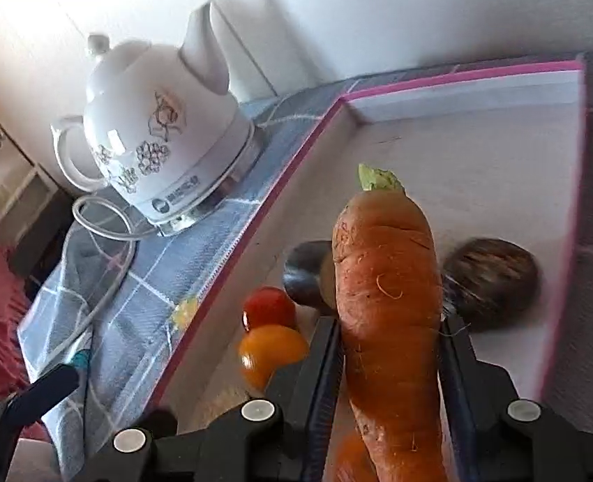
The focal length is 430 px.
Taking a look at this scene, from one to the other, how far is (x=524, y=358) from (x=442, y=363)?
77mm

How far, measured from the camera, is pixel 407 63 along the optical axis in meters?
0.360

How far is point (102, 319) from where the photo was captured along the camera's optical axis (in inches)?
15.35

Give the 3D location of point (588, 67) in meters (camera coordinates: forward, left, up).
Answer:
(0.224, -0.196, 0.120)

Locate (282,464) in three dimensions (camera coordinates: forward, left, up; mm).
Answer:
(69, 4, -40)

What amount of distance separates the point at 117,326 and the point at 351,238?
0.308 m

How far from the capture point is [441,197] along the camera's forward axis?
9.01 inches

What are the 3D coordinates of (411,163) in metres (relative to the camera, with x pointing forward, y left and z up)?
(0.263, -0.073, 0.050)

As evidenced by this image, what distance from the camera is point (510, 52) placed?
288 millimetres

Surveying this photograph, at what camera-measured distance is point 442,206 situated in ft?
0.737

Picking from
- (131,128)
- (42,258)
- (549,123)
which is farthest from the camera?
(42,258)

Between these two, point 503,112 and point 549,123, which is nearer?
point 549,123

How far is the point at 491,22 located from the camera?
276 mm

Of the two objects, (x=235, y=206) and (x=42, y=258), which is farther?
(x=42, y=258)

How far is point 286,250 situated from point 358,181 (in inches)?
2.64

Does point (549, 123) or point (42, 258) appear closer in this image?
point (549, 123)

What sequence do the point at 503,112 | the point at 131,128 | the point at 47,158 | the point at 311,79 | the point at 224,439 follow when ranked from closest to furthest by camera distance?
the point at 224,439 → the point at 503,112 → the point at 131,128 → the point at 311,79 → the point at 47,158

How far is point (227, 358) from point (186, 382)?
0.029m

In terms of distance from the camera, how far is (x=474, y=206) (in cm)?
21.2

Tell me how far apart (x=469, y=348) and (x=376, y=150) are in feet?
0.729

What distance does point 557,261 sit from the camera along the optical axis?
163mm

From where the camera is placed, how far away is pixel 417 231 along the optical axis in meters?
0.115

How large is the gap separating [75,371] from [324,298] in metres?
0.169
